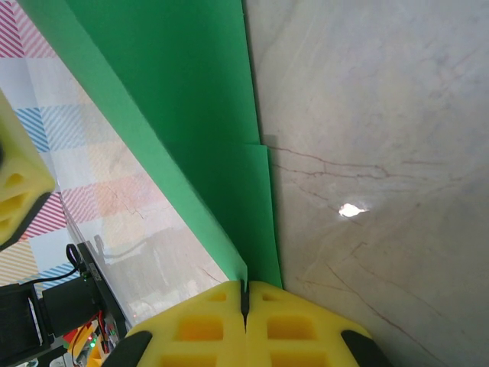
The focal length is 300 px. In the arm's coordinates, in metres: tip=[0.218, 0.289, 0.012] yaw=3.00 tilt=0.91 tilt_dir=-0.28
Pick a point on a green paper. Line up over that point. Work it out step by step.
Green paper: pixel (162, 66)
Spot straight below the gripper: (257, 291)
Offset right in the picture ≈ -0.023 m
Offset up in the picture ≈ 0.067 m
Picture right, in the arm's axes = (cos(yaw), sin(yaw)) = (cos(3.00), sin(3.00)) = (-0.990, 0.141)
Picture up, in the arm's axes = (-sin(yaw), cos(yaw)) = (-0.141, -0.990)
Move = offset right × picture right + offset up × picture up = -0.023 × (-0.990, 0.141) + 0.067 × (-0.141, -0.990) = (0.013, -0.070) m
Goal = tip + move = (0.218, 0.289) + (0.013, -0.070) = (0.231, 0.219) m
Length of the move = √(0.013² + (-0.070)²) = 0.071 m
Lined up before the move (within 0.02 m)? 0.071 ≥ 0.02, so no
